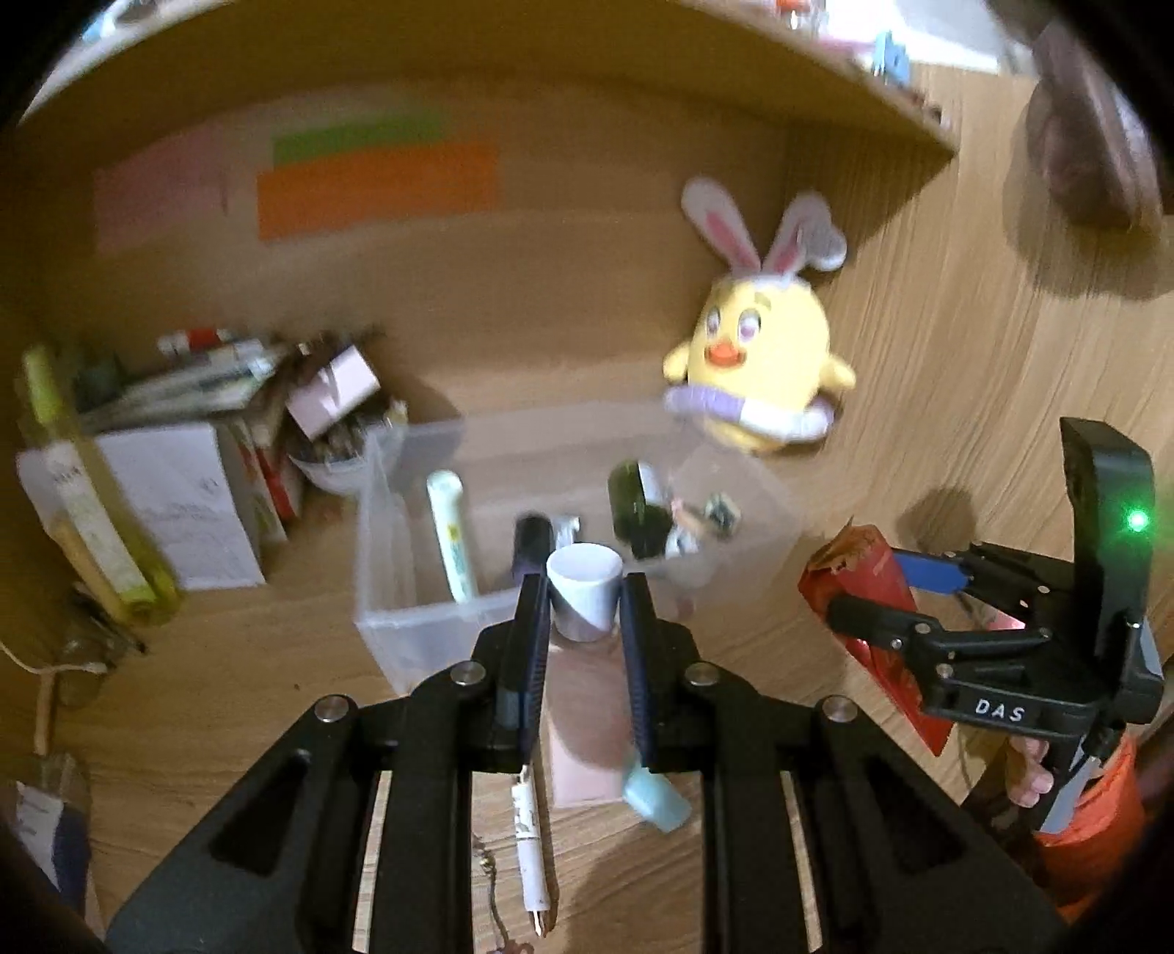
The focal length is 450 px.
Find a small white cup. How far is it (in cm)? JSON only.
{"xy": [585, 574], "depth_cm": 11.7}
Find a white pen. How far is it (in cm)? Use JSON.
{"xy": [527, 833], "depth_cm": 15.8}
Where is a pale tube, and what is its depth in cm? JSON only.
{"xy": [446, 492], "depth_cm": 19.5}
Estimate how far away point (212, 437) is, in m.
0.20
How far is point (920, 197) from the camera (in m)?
0.26
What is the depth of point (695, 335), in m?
0.44
